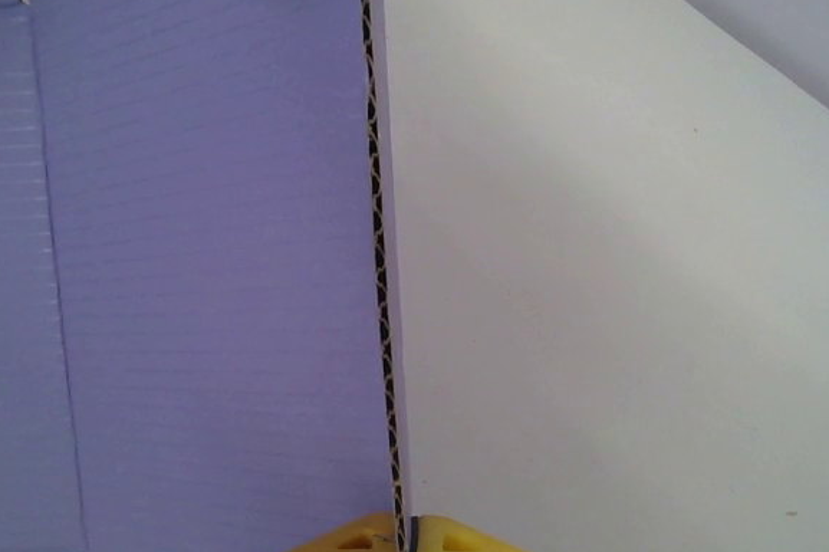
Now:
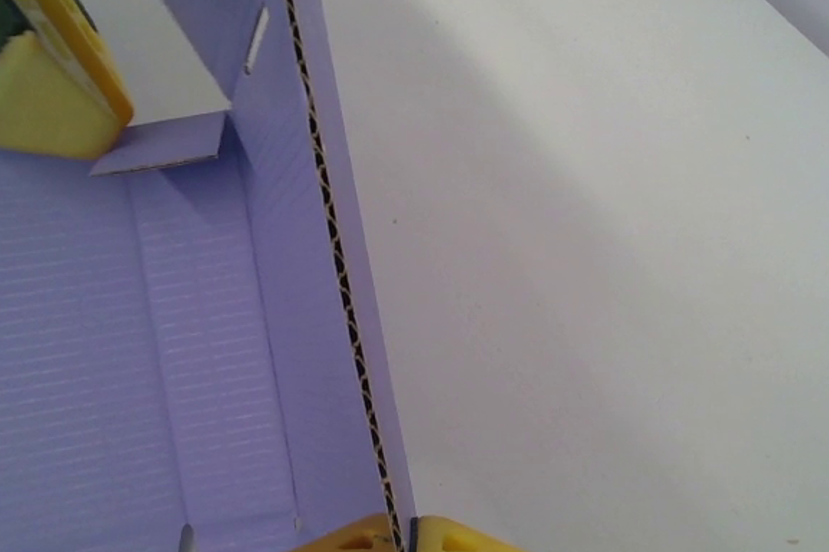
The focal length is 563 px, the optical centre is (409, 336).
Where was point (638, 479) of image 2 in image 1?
[629, 462]
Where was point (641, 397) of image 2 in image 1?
[622, 379]
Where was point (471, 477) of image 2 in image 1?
[457, 472]
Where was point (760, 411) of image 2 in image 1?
[742, 386]
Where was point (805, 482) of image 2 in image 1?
[795, 453]
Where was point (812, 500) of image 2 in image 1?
[805, 471]
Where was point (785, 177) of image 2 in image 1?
[735, 164]
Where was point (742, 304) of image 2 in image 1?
[710, 283]
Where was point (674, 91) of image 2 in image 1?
[621, 91]
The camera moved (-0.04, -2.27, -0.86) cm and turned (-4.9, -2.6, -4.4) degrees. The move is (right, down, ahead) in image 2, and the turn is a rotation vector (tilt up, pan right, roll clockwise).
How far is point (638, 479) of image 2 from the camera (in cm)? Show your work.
In image 1: (629, 462)
Lens distortion: small
Without the rotation = (629, 462) rotated by (4.9, 2.6, 4.4) degrees = (646, 432)
Shift in y = 432 - 479 = -47 px
Pixels from centre = 432 - 336 = 96 px
Depth = (focal length * move down - pixels from centre * move ahead) / shift = (563 * (-2.27) - 96 * (-0.86)) / (-47) = (-1278.01 - (-82.56)) / (-47) = -1195.45 / (-47) = 25.4 cm
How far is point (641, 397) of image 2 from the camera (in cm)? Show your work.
In image 1: (622, 379)
Lens distortion: small
Without the rotation = (622, 379) rotated by (4.9, 2.6, 4.4) degrees = (649, 349)
Shift in y = 349 - 397 = -48 px
Pixels from centre = 349 - 336 = 13 px
Depth = (focal length * move down - pixels from centre * move ahead) / shift = (563 * (-2.27) - 13 * (-0.86)) / (-48) = (-1278.01 - (-11.18)) / (-48) = -1266.83 / (-48) = 26.4 cm
